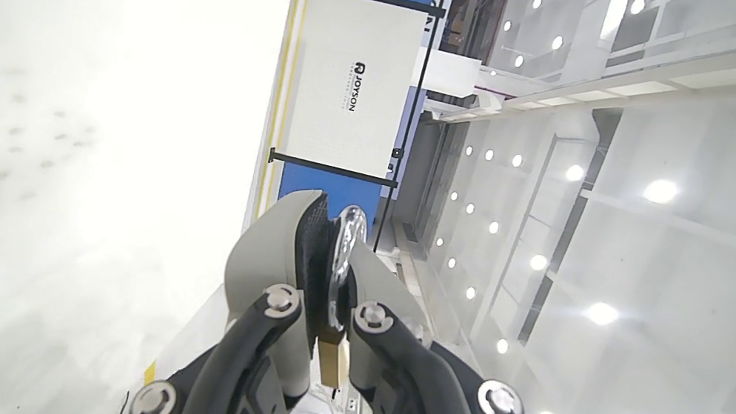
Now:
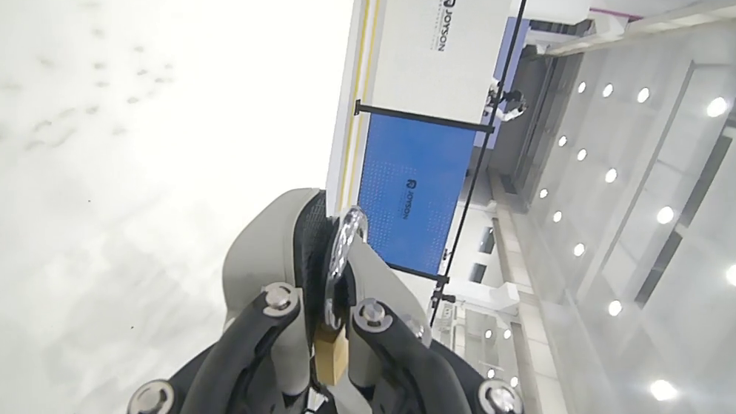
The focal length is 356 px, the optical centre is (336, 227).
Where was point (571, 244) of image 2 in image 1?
[464, 287]
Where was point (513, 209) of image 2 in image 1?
[414, 256]
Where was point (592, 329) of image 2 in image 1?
[485, 366]
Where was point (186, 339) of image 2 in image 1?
[81, 413]
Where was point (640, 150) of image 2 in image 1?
[516, 207]
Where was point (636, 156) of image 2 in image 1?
[513, 212]
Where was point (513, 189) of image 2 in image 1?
[414, 238]
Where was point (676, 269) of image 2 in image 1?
[549, 309]
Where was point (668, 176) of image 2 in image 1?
[538, 229]
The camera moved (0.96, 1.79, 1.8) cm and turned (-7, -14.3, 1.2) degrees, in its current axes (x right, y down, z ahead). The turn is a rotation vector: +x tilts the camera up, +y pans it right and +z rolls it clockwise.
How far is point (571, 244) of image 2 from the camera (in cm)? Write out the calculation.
In image 1: (464, 287)
Lens distortion: small
Corrected for the turn = (464, 287) rotated by (7, 14.3, -1.2) degrees = (575, 244)
Parallax in x = 575 - 571 = 4 px, too small to triangulate
Depth by eye ≈ 557.7 cm
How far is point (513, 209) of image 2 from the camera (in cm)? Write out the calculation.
In image 1: (414, 256)
Lens distortion: small
Corrected for the turn = (414, 256) rotated by (7, 14.3, -1.2) degrees = (515, 210)
Parallax in x = 515 - 513 = 2 px, too small to triangulate
Depth by eye ≈ 670.1 cm
